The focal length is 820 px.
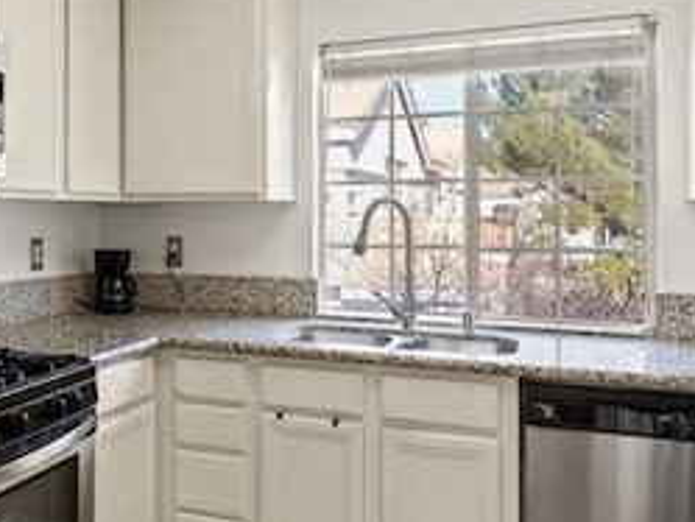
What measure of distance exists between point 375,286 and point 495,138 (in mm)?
706

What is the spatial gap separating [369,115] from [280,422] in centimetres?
129

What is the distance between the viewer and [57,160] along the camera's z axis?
8.58ft

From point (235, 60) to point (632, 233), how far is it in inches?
58.8

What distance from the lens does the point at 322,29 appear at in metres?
3.18

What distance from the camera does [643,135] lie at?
2.96 meters

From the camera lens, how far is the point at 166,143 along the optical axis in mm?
2994

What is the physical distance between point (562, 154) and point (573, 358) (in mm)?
876

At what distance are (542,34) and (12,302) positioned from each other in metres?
2.13

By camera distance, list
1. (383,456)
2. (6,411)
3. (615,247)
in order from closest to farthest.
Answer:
(6,411)
(383,456)
(615,247)

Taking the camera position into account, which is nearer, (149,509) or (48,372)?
(48,372)

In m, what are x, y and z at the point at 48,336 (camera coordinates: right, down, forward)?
(-0.99, 0.25, 2.60)

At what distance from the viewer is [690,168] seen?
8.94 feet

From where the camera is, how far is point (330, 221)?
10.7ft

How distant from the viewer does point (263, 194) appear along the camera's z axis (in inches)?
116

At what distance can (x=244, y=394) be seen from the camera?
260cm

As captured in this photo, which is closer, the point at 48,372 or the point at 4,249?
the point at 48,372

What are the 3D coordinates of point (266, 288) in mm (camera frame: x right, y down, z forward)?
(-336, 108, 3242)

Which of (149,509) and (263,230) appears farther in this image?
(263,230)

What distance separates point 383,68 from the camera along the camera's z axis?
320cm

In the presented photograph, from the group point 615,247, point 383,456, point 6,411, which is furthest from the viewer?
point 615,247

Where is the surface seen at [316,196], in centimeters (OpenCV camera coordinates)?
(-14, -26, 323)

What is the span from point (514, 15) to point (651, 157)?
67cm
